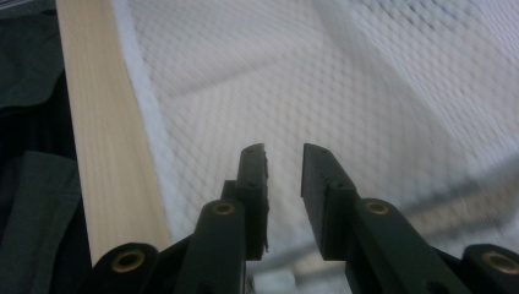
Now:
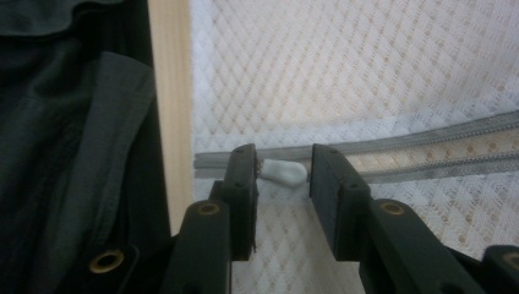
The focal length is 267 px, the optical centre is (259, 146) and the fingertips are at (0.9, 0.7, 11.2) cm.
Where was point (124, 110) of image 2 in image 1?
[52, 209]
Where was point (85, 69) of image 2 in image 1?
[6, 170]
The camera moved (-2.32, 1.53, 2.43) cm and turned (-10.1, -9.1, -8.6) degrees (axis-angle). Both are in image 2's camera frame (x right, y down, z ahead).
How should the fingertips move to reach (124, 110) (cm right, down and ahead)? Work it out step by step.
In image 1: (52, 209)
Lens distortion: small
Corrected for the turn = (52, 209) rotated by (10.1, 9.1, 8.6) degrees = (112, 132)
Parallax in y = 132 - 110 = 22 px
Pixels from centre = 132 - 146 = -14 px
Depth = (focal length * move down - pixels from centre * move ahead) / parallax = (267 * 1.53 - (-14) * 2.43) / 22 = (408.51 - (-34.02)) / 22 = 442.53 / 22 = 20.1 cm
Right of the camera = (x - centre x) * depth / focal length = (124 - 259) * 20.1 / 267 = -10.2 cm
Down from the camera = (y - centre y) * depth / focal length = (110 - 146) * 20.1 / 267 = -2.7 cm
Offset = (right, down, depth) - fingertips = (-10.2, -2.7, 20.1) - (0.9, 0.7, 11.2) = (-11.1, -3.4, 8.9) cm
If I closed now, would that point be between the fingertips? no
